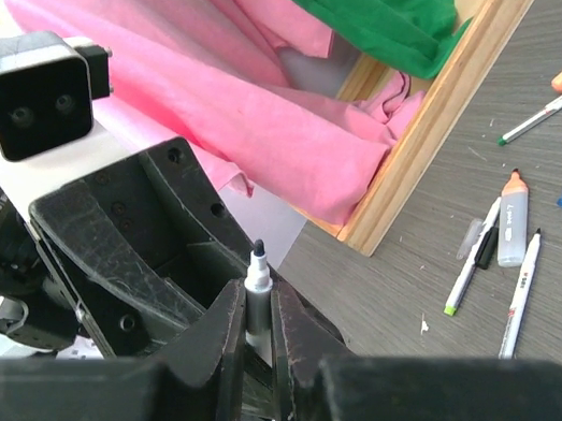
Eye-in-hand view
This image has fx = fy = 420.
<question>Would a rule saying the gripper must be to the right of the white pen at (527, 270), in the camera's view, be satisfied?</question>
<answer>no</answer>
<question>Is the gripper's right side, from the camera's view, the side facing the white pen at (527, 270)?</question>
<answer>yes</answer>
